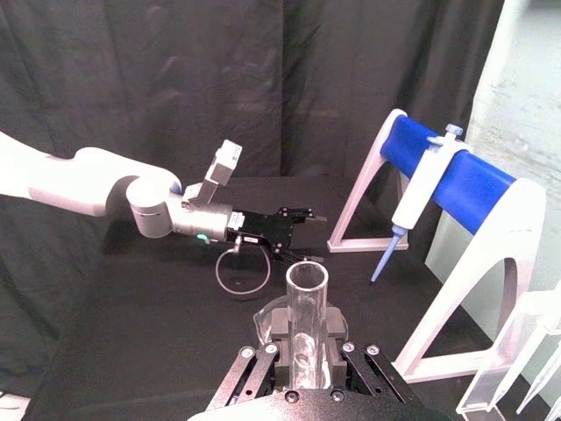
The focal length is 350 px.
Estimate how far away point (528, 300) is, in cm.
31.5
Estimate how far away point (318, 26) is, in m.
0.80
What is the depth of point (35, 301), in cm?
102.7
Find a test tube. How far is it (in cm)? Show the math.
Location: (307, 276)
Edge pixels: (288, 324), (325, 324)
Span in pixels = 325 - 288 = 37 px
Real span ≈ 1.5 cm
Depth = focal length × real span / span in pixels = 350 × 1.5 / 37 = 14.2 cm
